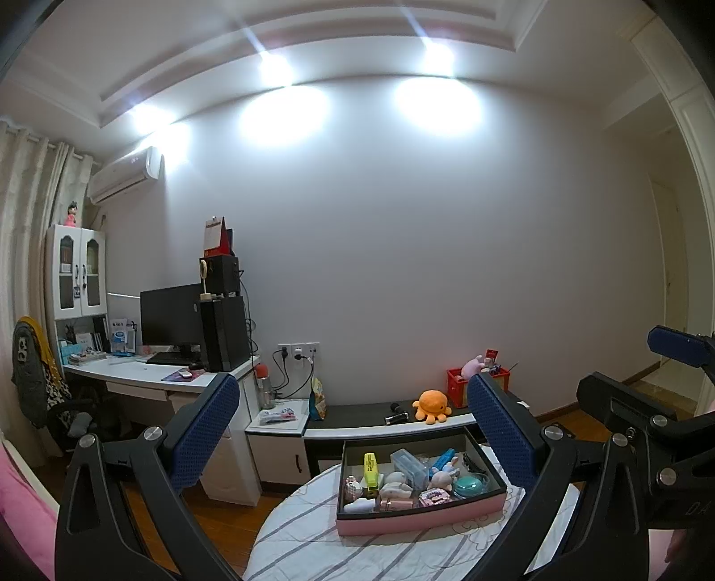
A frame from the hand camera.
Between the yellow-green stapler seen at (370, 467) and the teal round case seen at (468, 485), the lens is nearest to the teal round case.
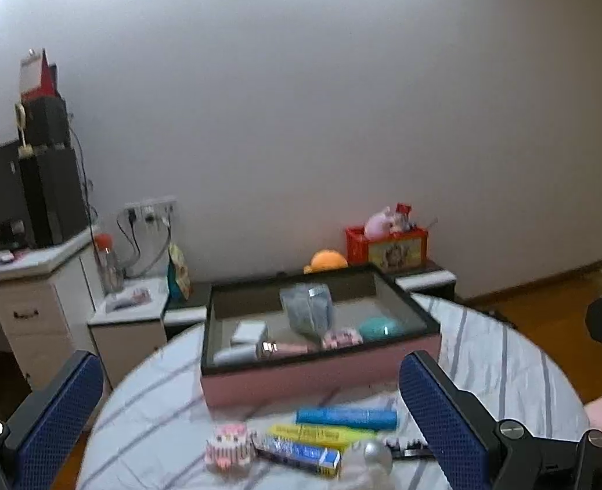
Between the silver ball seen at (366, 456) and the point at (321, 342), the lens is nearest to the silver ball seen at (366, 456).
